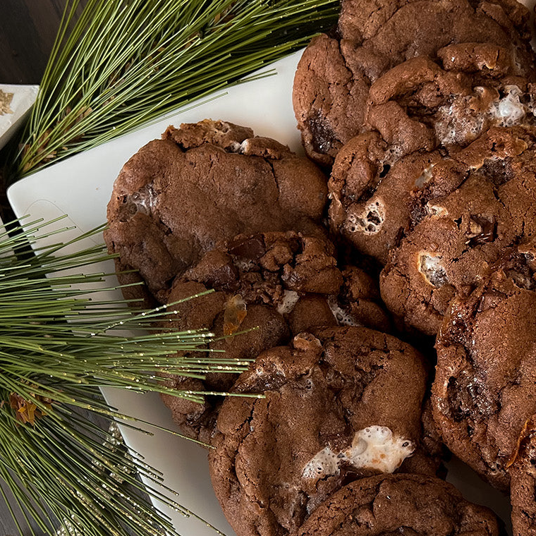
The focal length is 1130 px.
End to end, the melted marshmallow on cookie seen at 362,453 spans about 3.5 cm.
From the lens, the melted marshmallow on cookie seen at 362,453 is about 35.3 cm away.
